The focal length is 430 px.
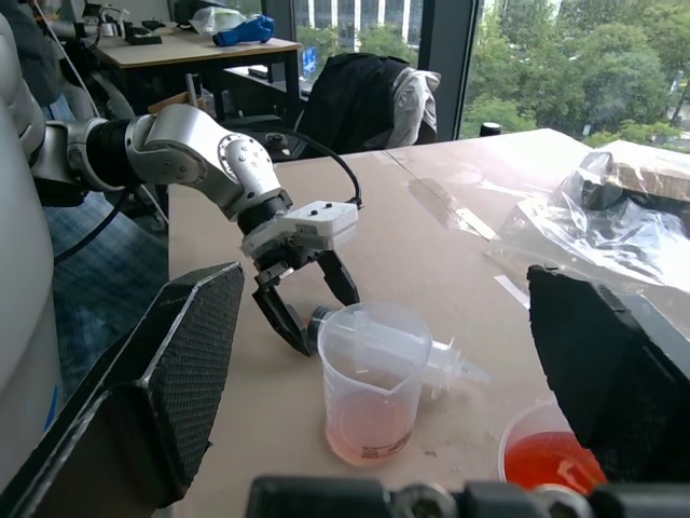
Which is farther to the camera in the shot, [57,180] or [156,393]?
[57,180]

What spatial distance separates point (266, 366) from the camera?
1.227ft

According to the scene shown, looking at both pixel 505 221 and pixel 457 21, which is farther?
pixel 457 21

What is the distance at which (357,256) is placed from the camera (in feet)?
1.643

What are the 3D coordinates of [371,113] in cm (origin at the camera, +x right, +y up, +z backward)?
(7.6, 35.2, -102.5)

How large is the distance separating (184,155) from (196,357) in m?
0.300

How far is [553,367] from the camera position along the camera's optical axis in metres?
0.088

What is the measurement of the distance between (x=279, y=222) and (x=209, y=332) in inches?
10.24

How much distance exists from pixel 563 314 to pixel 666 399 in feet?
0.086

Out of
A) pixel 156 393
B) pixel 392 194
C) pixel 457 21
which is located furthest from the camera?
pixel 457 21

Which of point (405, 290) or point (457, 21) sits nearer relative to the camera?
point (405, 290)

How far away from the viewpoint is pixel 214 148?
13.86 inches

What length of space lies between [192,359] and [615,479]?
0.241ft

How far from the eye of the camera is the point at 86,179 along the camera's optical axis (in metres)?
0.373

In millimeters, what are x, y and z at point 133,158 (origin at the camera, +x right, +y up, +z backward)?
(-171, 85, -353)

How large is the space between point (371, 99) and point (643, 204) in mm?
680

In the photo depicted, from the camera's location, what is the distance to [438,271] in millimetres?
472

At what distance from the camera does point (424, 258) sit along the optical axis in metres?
0.492

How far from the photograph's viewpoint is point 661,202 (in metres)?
0.470

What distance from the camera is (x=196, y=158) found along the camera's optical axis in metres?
0.343

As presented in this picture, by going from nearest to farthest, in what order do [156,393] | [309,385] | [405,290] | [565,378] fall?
[156,393] < [565,378] < [309,385] < [405,290]

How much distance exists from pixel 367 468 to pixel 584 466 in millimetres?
134

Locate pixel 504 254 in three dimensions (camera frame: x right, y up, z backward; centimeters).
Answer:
(18.9, 0.8, -49.3)
